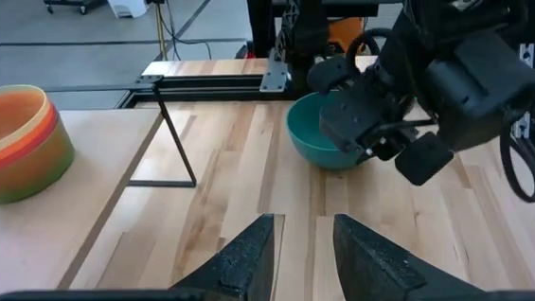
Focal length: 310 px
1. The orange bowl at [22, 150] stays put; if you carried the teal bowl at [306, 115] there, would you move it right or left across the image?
left
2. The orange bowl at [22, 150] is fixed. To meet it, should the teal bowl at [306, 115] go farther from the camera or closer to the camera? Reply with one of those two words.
closer
